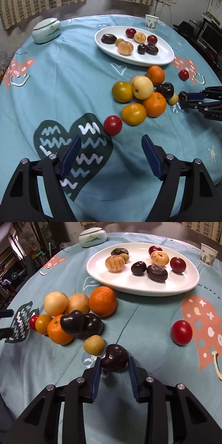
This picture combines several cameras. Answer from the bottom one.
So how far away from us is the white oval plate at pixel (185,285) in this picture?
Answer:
14.8 centimeters
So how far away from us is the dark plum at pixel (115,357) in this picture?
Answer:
11.3 centimeters
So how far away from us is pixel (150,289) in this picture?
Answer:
12.4 centimeters
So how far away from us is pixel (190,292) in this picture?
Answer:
15.4 centimeters
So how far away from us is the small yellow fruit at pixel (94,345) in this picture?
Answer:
12.4 centimeters
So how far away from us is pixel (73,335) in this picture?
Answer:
14.7 centimeters
